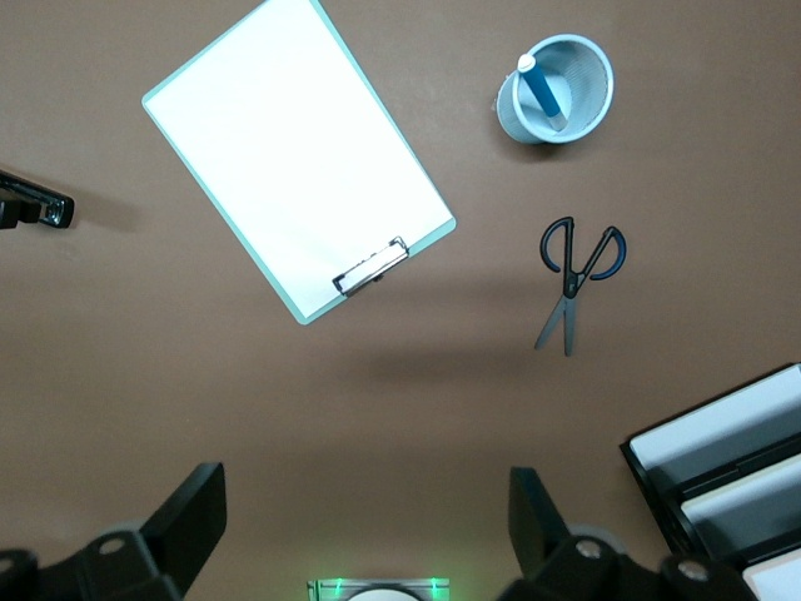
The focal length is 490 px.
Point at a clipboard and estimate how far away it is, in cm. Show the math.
Location: (273, 118)
Edges: (219, 37), (380, 278)
Apparent size = sqrt((380 - 219)^2 + (278 - 37)^2) = 290 px
Actual size: about 31.2 cm
Depth = focal length * actual size / apparent size = 490 * 31.2 / 290 = 52.7 cm
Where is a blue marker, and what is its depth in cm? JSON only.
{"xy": [530, 69], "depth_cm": 40.9}
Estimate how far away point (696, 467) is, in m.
0.580
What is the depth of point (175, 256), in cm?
57.1
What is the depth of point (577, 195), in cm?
54.2
